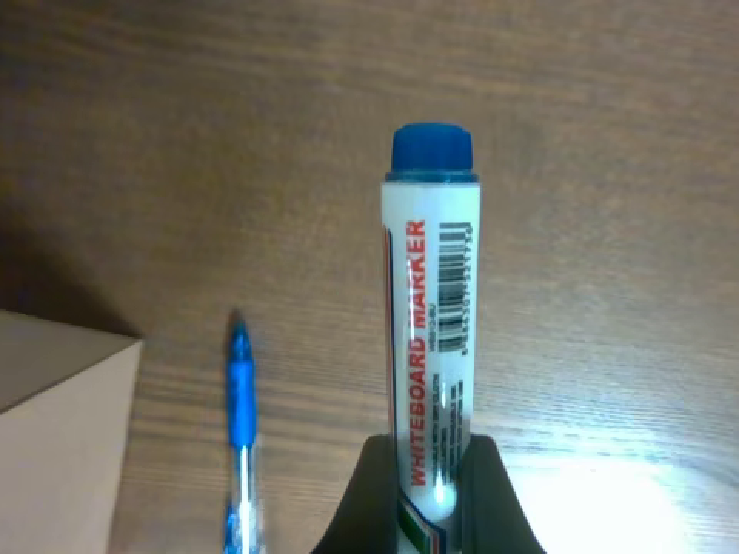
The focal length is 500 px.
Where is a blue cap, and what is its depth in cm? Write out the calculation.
Position in the image: (431, 145)
Endpoints: (392, 147), (471, 146)
Apparent size = √((471 - 392)² + (147 - 146)²) = 79 px
Real size ≈ 1.2 cm
Depth = focal length × real size / apparent size = 500 × 1.2 / 79 = 7.6 cm
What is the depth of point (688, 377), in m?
0.248
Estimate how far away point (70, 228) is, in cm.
21.7
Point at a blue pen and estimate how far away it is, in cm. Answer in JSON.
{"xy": [244, 520], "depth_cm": 23.9}
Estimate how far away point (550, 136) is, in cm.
22.5
